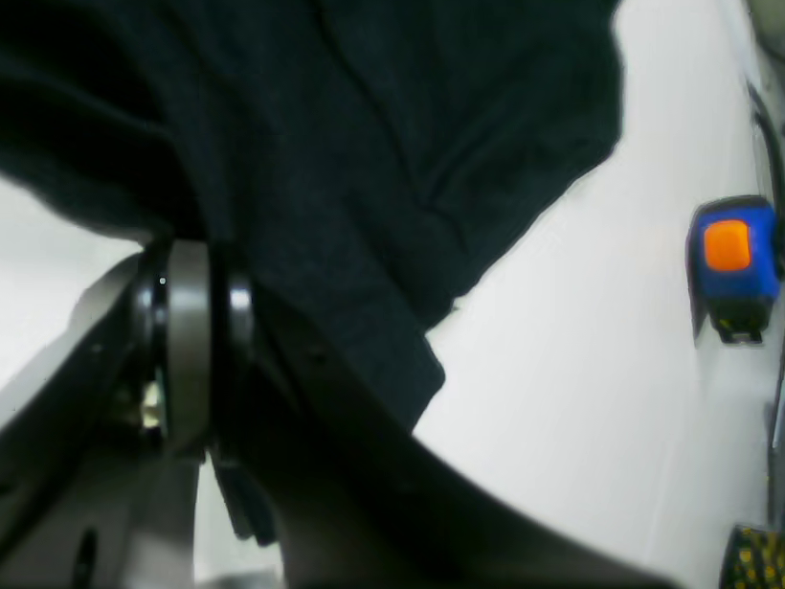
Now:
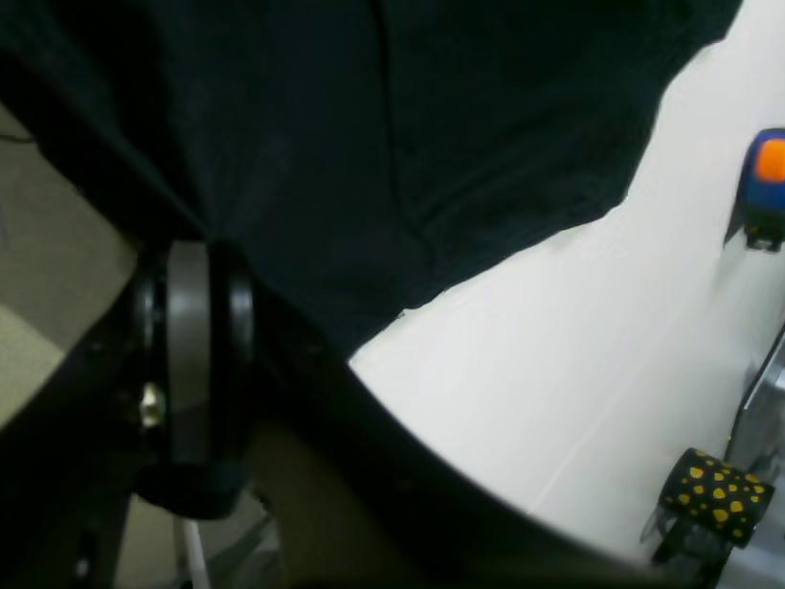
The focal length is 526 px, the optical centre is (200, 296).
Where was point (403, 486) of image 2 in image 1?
on the gripper
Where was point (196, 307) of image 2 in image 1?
moved
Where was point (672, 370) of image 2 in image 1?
[705, 474]
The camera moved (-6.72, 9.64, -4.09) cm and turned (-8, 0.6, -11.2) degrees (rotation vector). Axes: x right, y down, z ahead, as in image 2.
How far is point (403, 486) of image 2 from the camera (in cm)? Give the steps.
Same point in image 1: it moves with the camera, so can't triangulate
Estimated depth ≈ 5.8 cm
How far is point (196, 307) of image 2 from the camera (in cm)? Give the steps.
Same point in image 1: it moved, so can't triangulate
Estimated depth ≈ 9.4 cm
